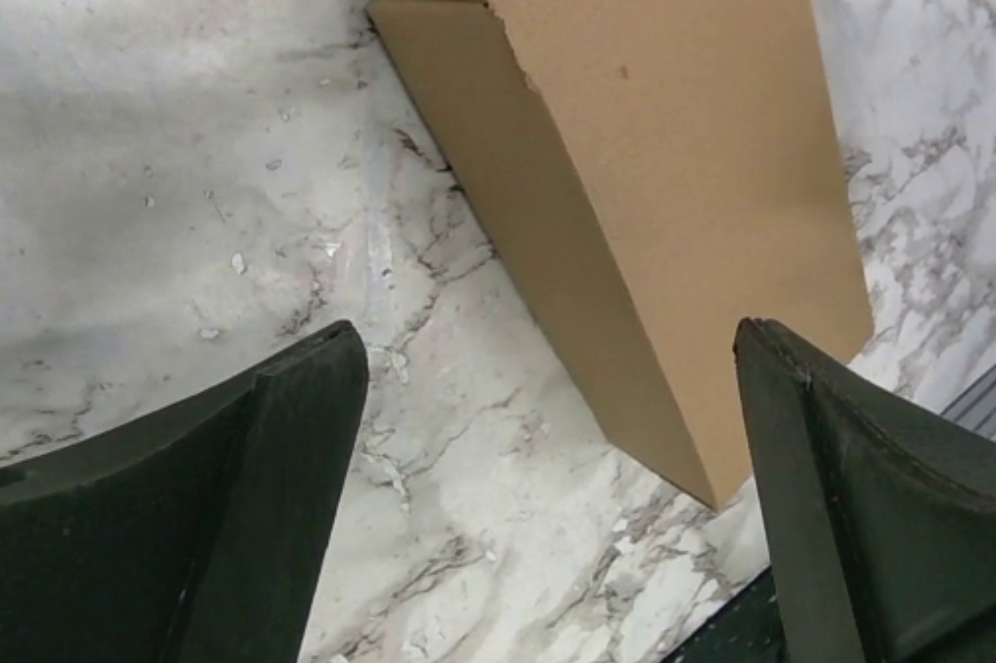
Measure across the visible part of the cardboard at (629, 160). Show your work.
Physical size ≈ 10.5 cm
Edge pixels: (492, 237), (819, 56)
Size in the image = √((819 - 492)² + (237 - 56)²) = 374 px
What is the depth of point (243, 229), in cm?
17.6
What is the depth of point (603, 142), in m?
0.18
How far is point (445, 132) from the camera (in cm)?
20.1
